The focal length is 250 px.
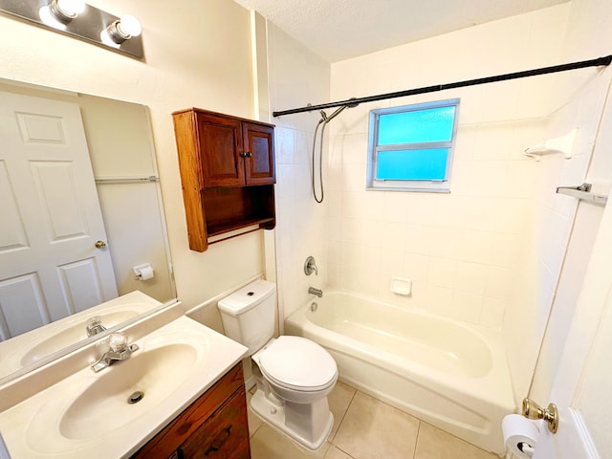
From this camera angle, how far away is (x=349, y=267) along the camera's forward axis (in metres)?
2.40

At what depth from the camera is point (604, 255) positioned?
49 cm

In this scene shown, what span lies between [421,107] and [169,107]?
5.52ft

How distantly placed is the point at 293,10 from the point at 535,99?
152 cm

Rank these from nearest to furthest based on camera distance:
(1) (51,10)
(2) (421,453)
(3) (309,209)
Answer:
(1) (51,10), (2) (421,453), (3) (309,209)

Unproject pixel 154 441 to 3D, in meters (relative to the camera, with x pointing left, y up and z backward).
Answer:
(0.44, -0.62, -0.72)

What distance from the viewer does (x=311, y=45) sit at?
179 cm

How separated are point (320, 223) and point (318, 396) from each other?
4.49 feet

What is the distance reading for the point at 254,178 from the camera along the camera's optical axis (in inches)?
54.2

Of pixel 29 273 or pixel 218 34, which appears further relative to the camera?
pixel 218 34

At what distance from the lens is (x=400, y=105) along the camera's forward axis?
1.88m

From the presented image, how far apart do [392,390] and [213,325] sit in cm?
124

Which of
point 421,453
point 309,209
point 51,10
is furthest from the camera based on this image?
point 309,209

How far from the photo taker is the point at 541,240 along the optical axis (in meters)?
1.29

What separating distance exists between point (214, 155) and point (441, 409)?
6.29 ft

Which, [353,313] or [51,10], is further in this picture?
[353,313]

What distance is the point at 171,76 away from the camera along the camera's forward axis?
3.67ft

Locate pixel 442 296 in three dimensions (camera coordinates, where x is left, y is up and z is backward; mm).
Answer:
(-1104, -546, -2014)

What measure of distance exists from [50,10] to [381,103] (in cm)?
185

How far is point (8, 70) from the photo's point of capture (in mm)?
745

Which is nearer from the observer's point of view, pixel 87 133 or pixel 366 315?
pixel 87 133

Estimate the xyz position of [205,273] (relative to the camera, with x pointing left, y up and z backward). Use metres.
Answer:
(0.57, -0.24, -1.39)

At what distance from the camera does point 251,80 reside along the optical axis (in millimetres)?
1488
